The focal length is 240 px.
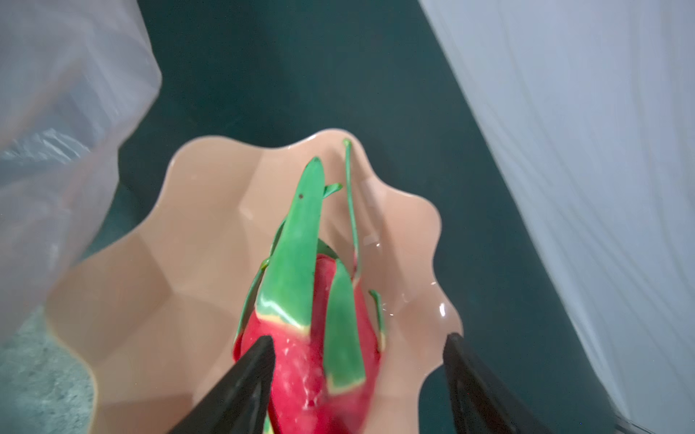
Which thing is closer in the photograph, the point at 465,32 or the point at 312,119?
the point at 312,119

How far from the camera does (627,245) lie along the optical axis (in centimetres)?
27.3

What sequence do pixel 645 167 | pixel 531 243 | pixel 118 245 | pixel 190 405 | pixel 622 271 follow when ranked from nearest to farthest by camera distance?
pixel 118 245
pixel 190 405
pixel 645 167
pixel 622 271
pixel 531 243

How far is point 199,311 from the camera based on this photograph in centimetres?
18.3

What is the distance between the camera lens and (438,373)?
269 mm

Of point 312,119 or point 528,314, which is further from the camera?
point 528,314

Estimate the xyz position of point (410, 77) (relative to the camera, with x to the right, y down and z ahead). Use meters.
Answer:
(0.068, -0.155, 0.303)

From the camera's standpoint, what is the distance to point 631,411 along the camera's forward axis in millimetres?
354

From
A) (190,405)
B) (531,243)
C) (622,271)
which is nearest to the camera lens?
(190,405)

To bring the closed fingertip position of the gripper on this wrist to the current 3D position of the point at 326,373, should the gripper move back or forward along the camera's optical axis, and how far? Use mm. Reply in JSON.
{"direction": "forward", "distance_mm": 30}

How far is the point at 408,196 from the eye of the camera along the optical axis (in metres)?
0.21

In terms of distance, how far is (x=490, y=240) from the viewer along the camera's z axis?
32.0cm

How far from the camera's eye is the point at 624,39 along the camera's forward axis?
0.692 ft

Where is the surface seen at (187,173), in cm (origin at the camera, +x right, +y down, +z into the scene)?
(-10.7, -2.2, 15.5)

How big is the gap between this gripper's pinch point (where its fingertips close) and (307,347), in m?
0.04

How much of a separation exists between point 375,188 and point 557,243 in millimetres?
298

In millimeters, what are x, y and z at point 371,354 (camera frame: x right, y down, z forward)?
(10, 85, 155)

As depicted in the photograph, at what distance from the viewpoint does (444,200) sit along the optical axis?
0.30 meters

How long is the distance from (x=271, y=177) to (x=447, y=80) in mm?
269

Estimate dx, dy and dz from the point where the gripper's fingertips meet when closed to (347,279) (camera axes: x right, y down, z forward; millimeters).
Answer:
(-4, -12, 51)

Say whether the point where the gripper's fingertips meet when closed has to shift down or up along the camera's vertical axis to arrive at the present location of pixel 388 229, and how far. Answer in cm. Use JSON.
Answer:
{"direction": "up", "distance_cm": 3.5}

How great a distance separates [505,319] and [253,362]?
0.34 meters

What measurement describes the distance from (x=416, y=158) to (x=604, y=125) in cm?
18.6

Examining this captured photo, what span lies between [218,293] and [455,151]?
0.30 meters

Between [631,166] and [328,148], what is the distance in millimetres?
302

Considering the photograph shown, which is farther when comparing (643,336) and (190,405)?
(643,336)

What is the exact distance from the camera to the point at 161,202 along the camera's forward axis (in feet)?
0.49
